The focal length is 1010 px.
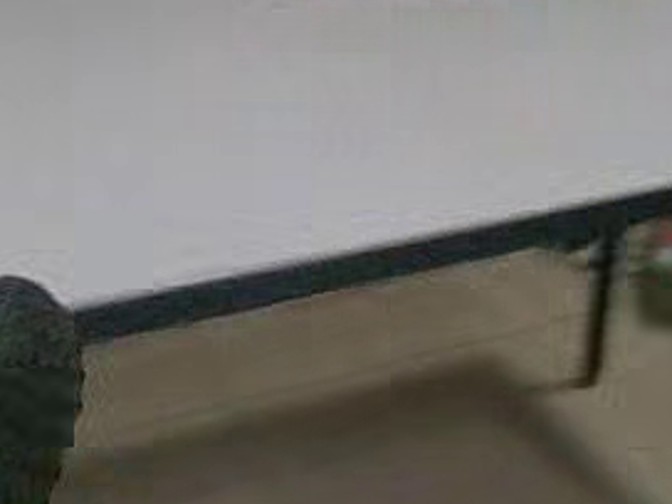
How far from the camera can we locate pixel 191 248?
1.155 ft

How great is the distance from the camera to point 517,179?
0.40 metres

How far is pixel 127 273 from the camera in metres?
0.34

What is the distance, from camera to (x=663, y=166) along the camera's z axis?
1.351 ft

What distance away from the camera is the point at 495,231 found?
14.62 inches

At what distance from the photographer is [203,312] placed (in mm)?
330
